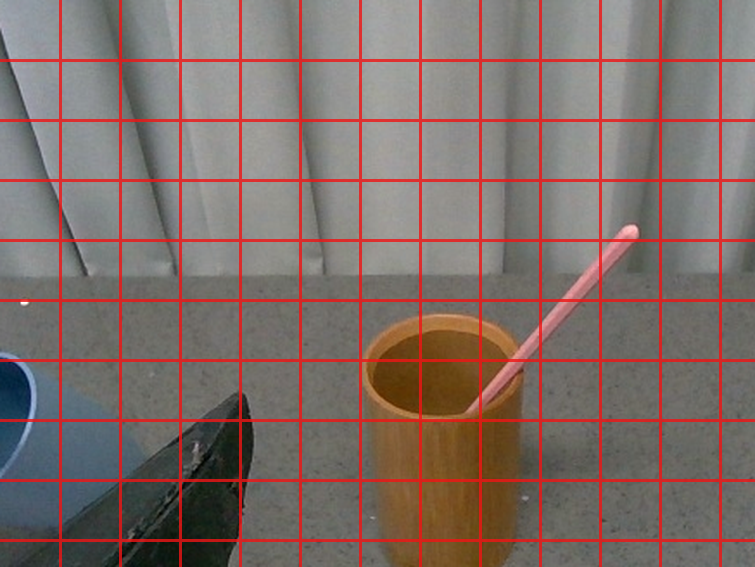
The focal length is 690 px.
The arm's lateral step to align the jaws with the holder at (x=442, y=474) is 17 mm to the left.
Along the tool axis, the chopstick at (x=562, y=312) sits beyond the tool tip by 179 mm.
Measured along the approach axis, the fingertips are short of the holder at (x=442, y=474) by 156 mm.
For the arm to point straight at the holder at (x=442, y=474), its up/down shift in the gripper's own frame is 184 mm down.
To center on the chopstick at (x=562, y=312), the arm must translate right.
